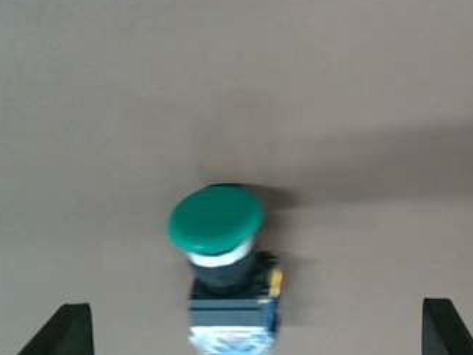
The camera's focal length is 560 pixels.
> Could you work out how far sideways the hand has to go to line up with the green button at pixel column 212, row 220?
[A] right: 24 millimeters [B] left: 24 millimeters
B
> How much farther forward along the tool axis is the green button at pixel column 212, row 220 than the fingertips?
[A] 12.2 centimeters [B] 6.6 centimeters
B
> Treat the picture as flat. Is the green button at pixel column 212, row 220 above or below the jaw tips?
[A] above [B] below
A
